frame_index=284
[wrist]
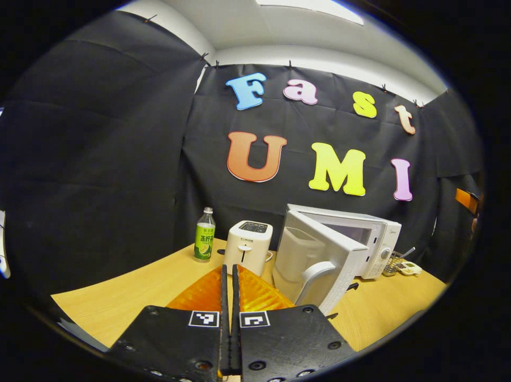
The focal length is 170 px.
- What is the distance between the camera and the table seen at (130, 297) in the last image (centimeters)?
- 20.9 cm.
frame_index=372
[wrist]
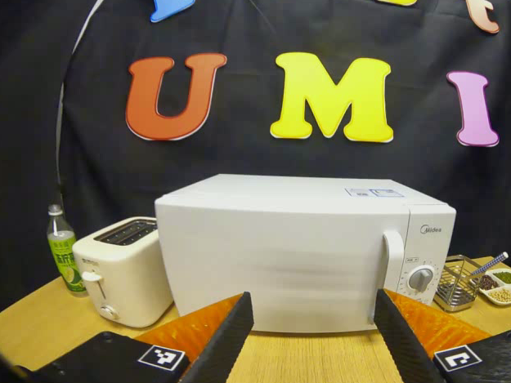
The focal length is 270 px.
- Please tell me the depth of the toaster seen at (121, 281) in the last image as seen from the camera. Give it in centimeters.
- 32.7 cm.
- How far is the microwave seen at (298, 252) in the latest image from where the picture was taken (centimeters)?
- 32.0 cm.
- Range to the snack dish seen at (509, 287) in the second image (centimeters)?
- 34.1 cm.
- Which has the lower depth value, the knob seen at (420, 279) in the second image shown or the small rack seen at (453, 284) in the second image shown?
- The knob.
